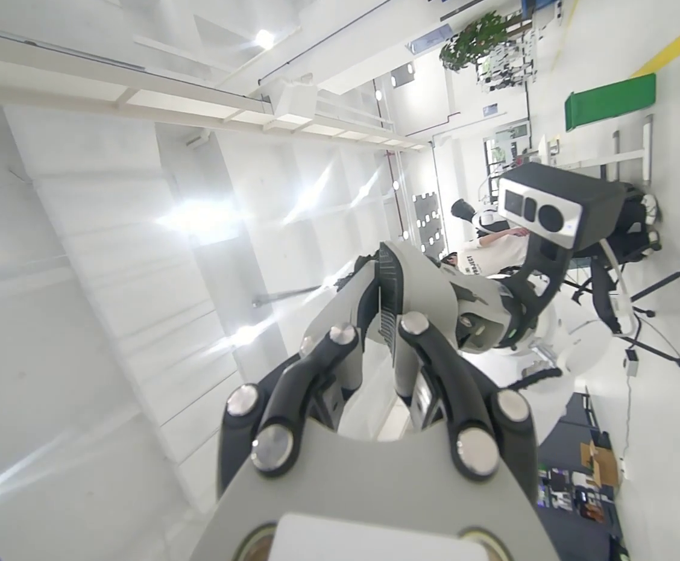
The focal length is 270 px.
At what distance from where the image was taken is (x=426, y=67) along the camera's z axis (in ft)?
19.224

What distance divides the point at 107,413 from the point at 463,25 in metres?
7.535

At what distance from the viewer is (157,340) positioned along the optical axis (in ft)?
13.029

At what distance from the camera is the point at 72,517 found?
3.693m

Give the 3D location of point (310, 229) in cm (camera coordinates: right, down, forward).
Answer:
(-49.1, -97.8, 505.3)

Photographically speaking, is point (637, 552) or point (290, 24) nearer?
point (637, 552)

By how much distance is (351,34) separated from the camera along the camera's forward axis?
4.093 metres

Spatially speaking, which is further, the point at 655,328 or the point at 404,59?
the point at 404,59

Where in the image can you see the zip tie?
[281,293]

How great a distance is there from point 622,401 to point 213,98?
6.225m

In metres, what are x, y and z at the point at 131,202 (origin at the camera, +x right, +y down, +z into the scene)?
(-2.591, -1.026, 3.756)

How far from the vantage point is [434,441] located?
62mm

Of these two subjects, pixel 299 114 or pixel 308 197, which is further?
pixel 308 197

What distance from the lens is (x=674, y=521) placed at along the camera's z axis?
5.597 ft

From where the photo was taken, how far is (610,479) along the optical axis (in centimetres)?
299.8

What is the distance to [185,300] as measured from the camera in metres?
4.139

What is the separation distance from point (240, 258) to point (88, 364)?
2.138m

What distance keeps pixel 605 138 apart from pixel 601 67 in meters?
0.653
